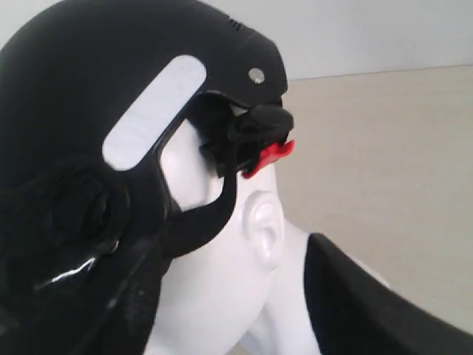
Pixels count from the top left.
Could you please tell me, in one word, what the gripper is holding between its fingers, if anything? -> Nothing
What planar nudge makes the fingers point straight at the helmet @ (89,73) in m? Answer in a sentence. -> The horizontal and vertical correction to target the helmet @ (89,73) is 0.071 m to the left and 0.049 m up.
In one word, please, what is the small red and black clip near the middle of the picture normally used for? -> Fastening
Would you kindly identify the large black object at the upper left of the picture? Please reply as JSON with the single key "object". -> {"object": "helmet"}
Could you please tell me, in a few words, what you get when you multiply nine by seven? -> It's sixty-three
